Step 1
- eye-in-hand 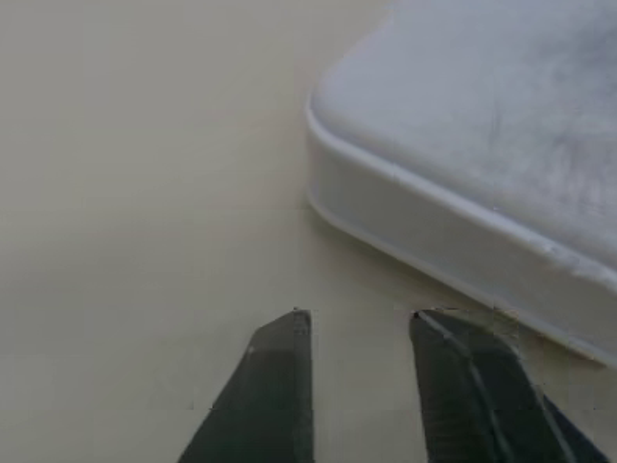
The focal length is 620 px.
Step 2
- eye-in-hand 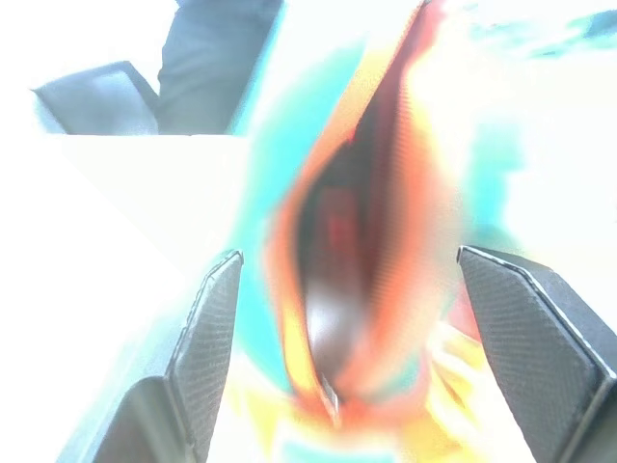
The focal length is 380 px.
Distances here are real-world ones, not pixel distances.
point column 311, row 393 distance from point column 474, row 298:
2.7 in
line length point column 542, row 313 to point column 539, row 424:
0.9 in
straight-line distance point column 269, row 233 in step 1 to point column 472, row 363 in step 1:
2.4 in
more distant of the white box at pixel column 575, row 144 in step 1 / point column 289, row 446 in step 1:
the white box at pixel column 575, row 144 in step 1
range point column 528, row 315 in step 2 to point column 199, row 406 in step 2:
2.5 in
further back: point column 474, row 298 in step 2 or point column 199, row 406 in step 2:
point column 474, row 298 in step 2
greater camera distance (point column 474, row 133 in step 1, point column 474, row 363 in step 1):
point column 474, row 133 in step 1
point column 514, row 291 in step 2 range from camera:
3.1 in
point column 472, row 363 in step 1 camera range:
2.8 in
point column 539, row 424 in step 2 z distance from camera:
2.8 in
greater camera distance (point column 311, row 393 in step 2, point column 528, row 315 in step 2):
point column 311, row 393 in step 2
